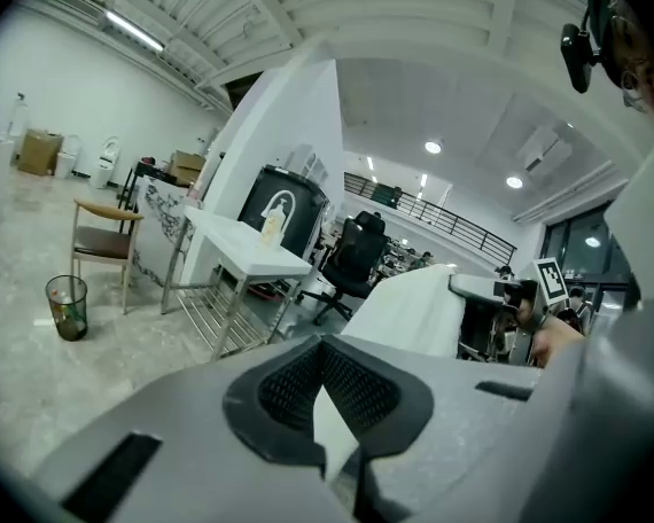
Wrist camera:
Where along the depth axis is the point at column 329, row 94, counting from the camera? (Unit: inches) About 93.7 inches.
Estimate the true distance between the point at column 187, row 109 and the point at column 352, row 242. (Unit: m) Roughly 4.705 meters.
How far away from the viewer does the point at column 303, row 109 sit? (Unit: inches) Roughly 82.4 inches.
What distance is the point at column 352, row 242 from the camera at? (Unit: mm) Roughly 1864 millimeters.
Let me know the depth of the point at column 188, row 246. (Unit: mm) Depth: 1221 millimeters.
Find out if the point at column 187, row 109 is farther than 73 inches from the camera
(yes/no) Yes.
